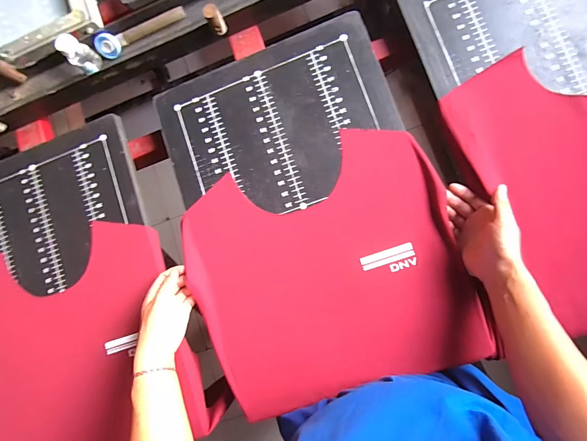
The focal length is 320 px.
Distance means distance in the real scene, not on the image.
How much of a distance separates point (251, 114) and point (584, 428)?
596 millimetres

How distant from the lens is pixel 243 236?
0.55m

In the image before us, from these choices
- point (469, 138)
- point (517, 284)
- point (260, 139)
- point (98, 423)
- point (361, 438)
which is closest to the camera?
point (361, 438)

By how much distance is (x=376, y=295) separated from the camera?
51.3 cm

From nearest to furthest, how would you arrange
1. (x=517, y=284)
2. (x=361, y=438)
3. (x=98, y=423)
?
(x=361, y=438), (x=517, y=284), (x=98, y=423)

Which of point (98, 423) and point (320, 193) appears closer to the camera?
point (320, 193)

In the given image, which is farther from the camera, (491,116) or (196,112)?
(196,112)

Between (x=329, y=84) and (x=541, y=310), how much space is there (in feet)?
1.48

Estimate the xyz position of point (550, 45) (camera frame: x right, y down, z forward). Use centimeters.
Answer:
(40.7, -27.7, 50.4)

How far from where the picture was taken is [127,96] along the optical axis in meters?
1.57

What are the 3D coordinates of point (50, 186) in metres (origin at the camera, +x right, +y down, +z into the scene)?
(-0.481, -0.067, 0.630)

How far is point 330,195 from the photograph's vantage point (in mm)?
533

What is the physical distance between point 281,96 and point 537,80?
414 millimetres

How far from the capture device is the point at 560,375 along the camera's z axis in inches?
13.93

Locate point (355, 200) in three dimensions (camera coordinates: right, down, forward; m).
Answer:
(0.102, -0.034, 0.526)

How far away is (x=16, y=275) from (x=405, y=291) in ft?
2.38

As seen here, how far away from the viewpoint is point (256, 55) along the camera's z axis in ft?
1.85

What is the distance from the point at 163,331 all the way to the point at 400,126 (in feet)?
1.60

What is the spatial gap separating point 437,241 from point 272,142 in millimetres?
317

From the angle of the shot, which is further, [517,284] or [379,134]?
[379,134]

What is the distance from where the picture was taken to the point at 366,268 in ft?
1.68

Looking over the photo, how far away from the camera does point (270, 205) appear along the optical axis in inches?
21.49

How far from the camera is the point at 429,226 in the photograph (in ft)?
1.63
